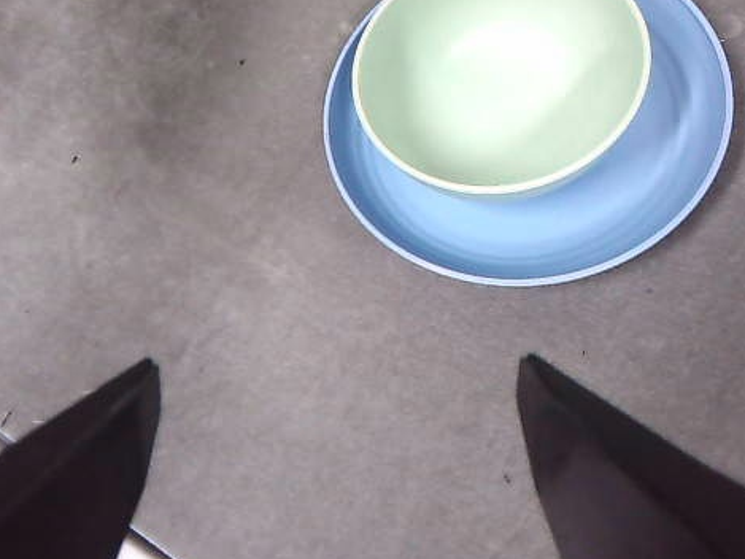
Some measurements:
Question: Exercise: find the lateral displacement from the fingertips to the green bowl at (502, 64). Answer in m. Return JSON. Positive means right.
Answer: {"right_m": 0.093}

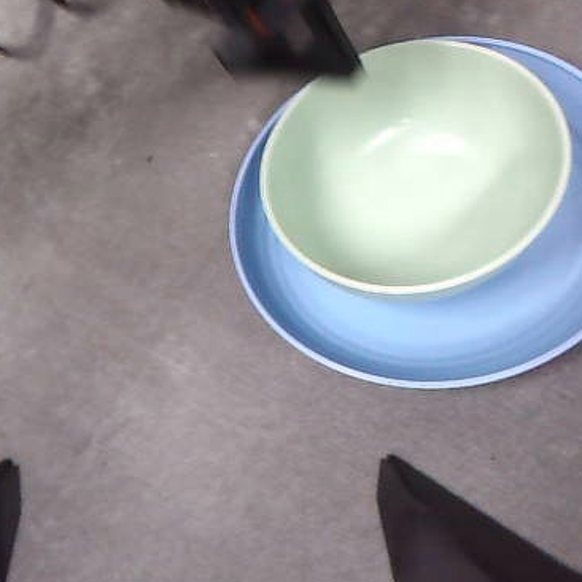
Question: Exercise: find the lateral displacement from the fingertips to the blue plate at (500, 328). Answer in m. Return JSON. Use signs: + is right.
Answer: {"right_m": 0.146}

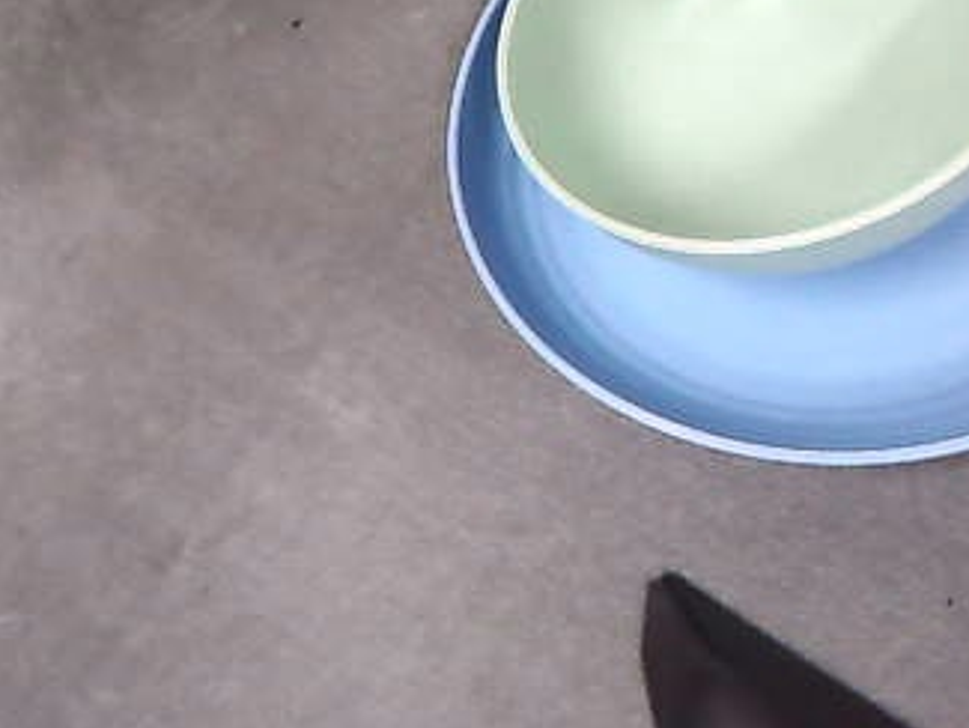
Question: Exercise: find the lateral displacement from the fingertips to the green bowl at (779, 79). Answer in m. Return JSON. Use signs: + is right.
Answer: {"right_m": 0.133}

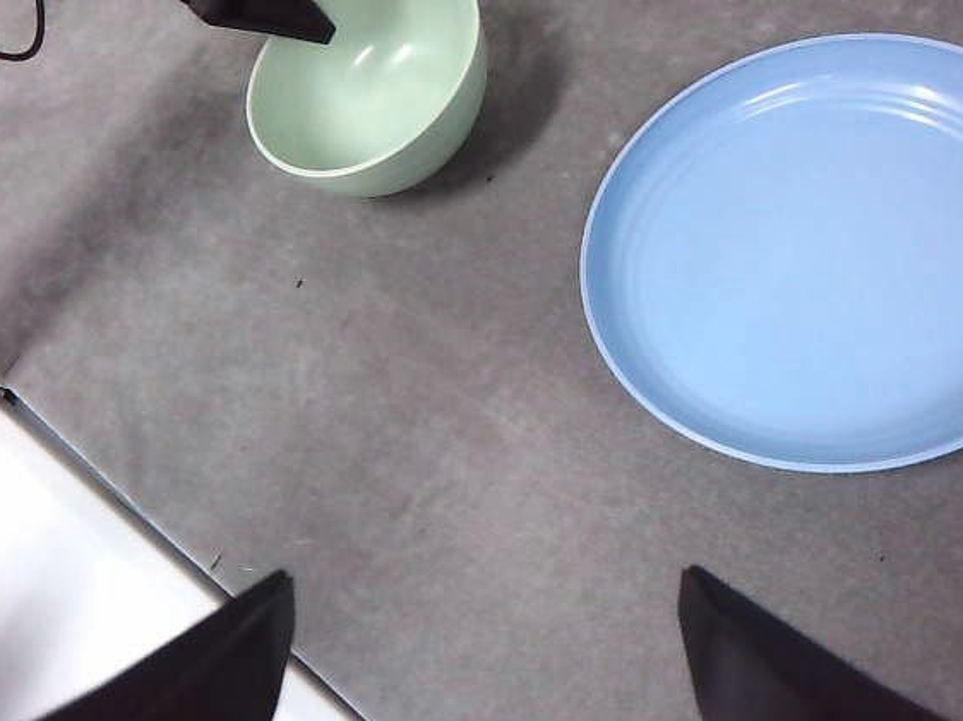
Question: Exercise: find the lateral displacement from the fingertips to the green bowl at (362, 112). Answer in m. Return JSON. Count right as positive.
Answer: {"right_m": -0.073}

